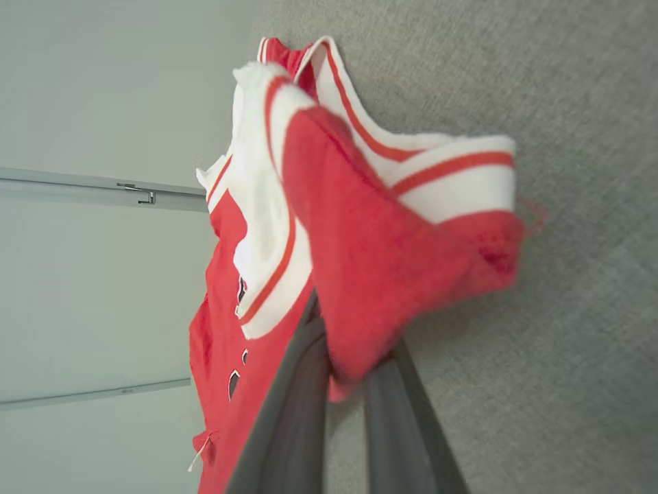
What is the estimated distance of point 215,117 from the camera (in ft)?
2.27

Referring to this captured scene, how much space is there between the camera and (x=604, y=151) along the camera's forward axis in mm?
79

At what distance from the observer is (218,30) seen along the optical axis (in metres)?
0.58

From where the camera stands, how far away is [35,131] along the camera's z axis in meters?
0.60

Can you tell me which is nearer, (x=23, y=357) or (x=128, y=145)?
(x=128, y=145)

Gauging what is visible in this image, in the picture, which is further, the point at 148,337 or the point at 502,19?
the point at 148,337

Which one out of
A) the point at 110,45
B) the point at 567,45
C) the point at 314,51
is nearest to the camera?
the point at 567,45

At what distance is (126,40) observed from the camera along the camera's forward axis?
21.76 inches

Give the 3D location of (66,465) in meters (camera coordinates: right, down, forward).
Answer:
(-0.968, 0.807, 1.211)

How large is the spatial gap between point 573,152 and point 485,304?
5.0cm

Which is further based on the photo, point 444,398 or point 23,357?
point 23,357

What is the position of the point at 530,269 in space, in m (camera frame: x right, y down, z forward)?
(0.058, 0.007, 0.095)

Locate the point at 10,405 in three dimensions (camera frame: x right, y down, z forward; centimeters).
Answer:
(-108.6, 54.2, 111.4)

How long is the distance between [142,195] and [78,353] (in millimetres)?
641

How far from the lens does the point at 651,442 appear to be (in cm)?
8.1

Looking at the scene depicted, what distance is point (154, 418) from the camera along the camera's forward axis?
1346 mm

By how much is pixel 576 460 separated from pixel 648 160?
3.41 inches

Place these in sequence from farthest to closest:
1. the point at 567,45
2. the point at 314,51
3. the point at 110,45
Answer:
the point at 110,45, the point at 314,51, the point at 567,45

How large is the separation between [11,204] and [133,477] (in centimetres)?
119.8

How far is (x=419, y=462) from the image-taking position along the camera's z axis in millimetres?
53

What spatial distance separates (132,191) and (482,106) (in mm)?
813

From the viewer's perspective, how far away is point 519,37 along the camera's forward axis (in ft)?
0.30

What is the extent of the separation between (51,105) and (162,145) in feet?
0.63
